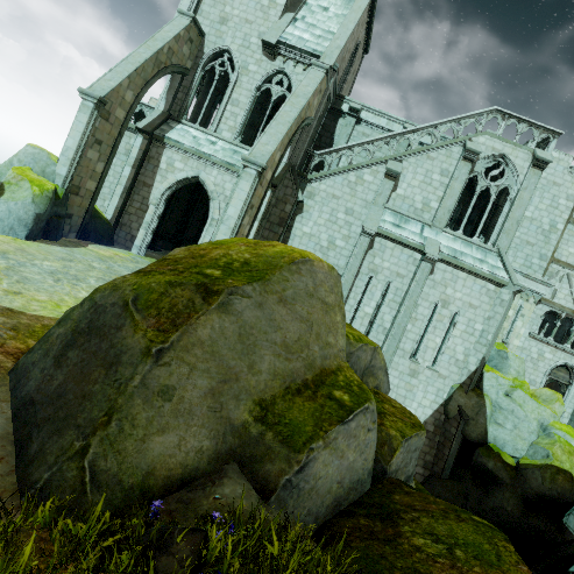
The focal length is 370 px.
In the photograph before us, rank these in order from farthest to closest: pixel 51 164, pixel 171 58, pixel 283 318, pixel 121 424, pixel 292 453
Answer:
pixel 171 58, pixel 51 164, pixel 283 318, pixel 292 453, pixel 121 424

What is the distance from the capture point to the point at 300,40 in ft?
58.8

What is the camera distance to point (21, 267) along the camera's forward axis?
10274 millimetres

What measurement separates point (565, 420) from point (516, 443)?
8.01 meters

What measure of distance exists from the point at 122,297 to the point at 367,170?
15936 millimetres

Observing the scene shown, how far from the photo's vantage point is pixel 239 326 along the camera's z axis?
5.68m

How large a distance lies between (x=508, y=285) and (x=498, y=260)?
1362 millimetres

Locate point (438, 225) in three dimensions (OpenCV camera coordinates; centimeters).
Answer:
(751, -307, 1795)

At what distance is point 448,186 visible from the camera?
58.4 feet

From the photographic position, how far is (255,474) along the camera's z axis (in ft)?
16.1

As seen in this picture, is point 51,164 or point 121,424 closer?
point 121,424

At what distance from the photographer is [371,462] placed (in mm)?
6634

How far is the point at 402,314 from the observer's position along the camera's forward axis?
1732cm

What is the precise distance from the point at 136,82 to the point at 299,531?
17.6 meters

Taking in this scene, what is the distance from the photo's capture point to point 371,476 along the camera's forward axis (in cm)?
727

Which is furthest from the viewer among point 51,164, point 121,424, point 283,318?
point 51,164

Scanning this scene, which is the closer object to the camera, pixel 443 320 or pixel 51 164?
pixel 51 164

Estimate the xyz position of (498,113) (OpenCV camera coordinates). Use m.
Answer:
(10.58, -8.66, 17.63)

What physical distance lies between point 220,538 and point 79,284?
929cm

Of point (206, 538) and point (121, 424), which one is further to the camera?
point (121, 424)

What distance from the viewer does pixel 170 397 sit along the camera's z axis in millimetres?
4730

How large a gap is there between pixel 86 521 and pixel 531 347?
2373 cm

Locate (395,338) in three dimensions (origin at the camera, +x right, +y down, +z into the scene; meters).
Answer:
(5.11, 2.38, 17.42)
